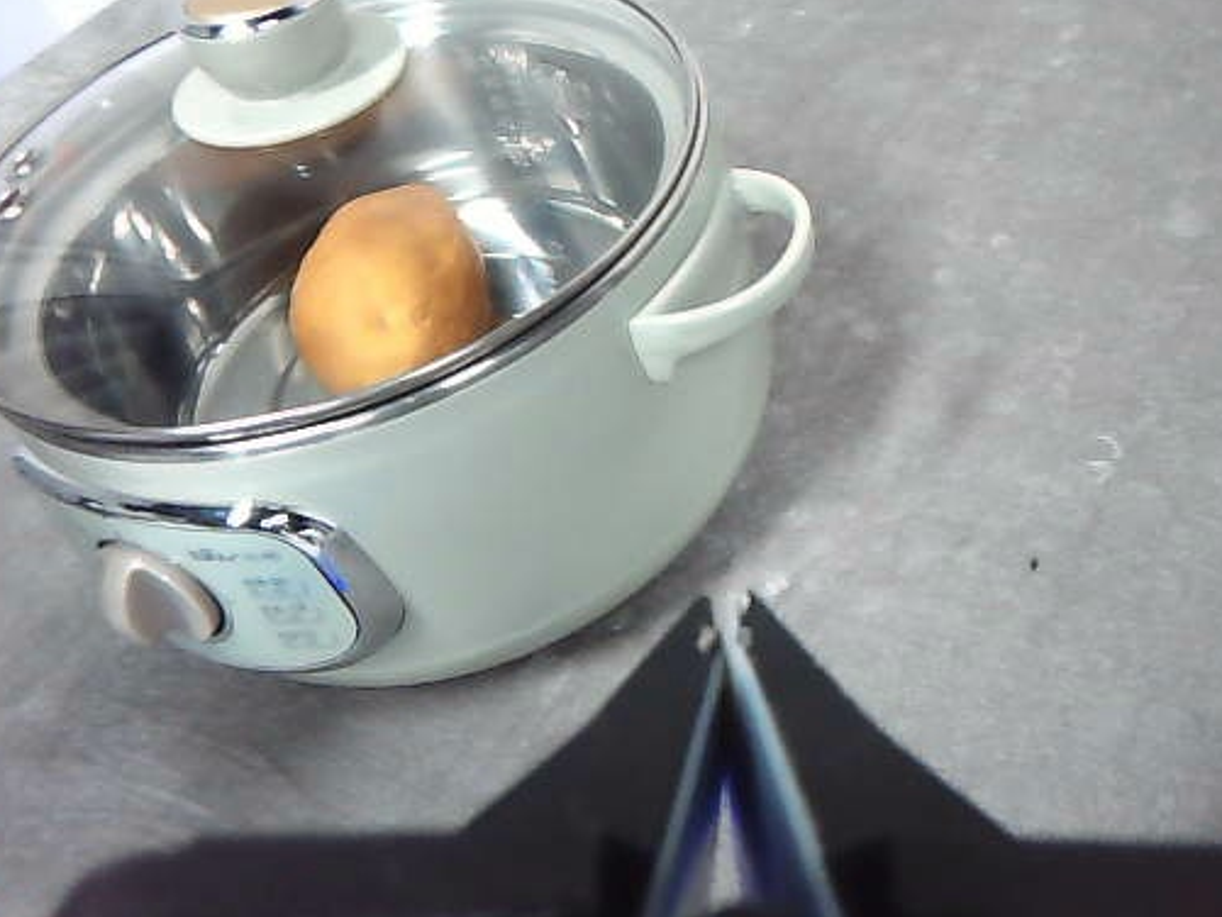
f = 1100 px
narrower than 0.5m, the pot located at (432, 523)? True or false?
True
Work out how far the pot located at (432, 523) is from the lid located at (113, 269). Round it.
Approximately 0.18m
What's the depth to the lid located at (113, 269)? Round it.
Approximately 0.39m
Please report the distance between the lens and the pot located at (432, 523). Round it.
Approximately 0.30m
